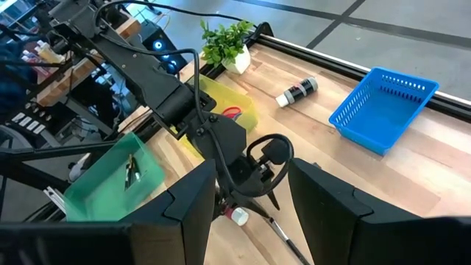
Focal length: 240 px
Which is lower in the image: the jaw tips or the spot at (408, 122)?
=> the jaw tips
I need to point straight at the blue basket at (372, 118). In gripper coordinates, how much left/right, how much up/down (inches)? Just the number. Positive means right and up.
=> (10.3, -3.4)
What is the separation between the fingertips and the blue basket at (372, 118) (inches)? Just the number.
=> 17.7
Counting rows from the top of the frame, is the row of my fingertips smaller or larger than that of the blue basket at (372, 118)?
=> larger
